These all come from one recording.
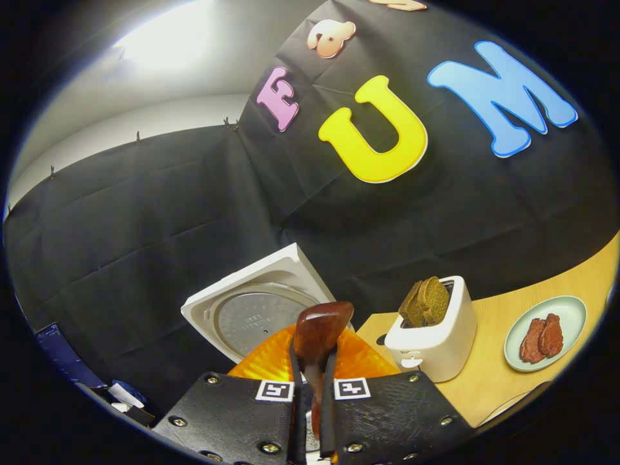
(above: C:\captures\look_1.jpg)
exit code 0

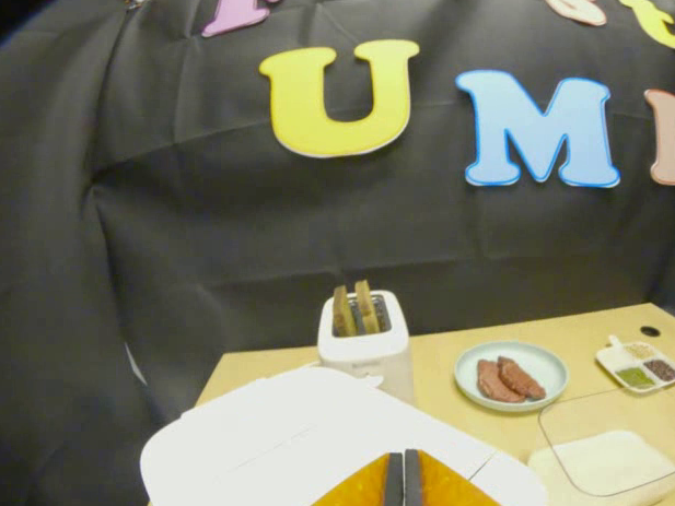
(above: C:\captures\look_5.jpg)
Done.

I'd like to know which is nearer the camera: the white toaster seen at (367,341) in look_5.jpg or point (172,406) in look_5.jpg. The white toaster seen at (367,341) in look_5.jpg.
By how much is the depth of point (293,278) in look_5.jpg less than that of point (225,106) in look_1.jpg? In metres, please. 0.832 m.
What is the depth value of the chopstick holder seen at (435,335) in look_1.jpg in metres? Around 0.241 m.
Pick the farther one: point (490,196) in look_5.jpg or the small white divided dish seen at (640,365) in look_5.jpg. Point (490,196) in look_5.jpg.
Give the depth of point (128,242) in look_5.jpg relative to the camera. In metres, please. Around 0.797 m.
